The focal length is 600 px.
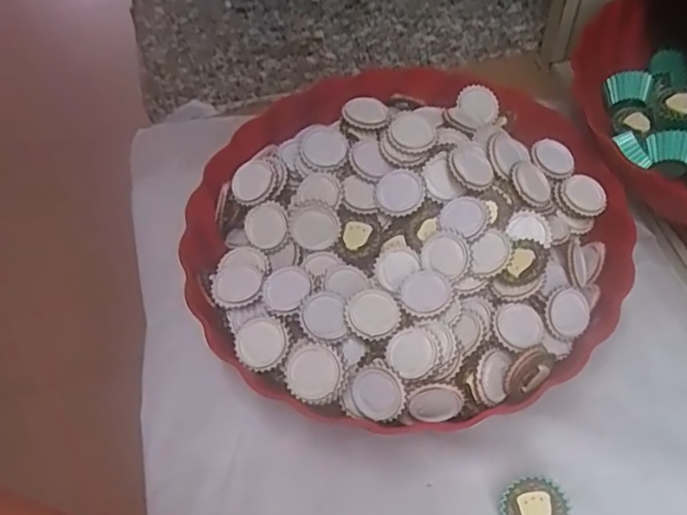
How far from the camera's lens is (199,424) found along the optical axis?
33.5 centimetres

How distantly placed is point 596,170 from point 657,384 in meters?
0.130

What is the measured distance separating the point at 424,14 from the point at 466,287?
29.7 cm

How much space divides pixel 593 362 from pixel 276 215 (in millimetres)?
196

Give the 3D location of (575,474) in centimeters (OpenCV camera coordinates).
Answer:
(11.8, 11.1, 28.9)

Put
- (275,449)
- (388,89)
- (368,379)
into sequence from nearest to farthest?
1. (368,379)
2. (275,449)
3. (388,89)

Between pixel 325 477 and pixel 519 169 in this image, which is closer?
pixel 325 477

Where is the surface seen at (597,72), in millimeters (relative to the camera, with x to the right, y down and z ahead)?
(168, -122, 396)

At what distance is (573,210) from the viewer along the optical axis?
34.3cm

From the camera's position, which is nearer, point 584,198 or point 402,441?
point 402,441

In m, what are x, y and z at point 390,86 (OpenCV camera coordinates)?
(0.032, -0.110, 0.403)

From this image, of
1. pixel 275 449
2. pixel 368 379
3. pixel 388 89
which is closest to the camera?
pixel 368 379

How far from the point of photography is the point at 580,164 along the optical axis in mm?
353

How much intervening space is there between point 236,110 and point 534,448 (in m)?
0.328

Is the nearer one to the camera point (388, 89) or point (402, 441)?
point (402, 441)

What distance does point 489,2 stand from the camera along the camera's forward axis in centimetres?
52.3

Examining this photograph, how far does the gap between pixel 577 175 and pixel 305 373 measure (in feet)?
0.649

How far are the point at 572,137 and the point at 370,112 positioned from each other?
122mm

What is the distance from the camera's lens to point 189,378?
0.350 m

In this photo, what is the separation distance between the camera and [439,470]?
0.299 m

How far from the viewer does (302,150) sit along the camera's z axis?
359 millimetres

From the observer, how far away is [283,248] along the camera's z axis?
34.6 cm

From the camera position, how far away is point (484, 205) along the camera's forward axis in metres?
0.325
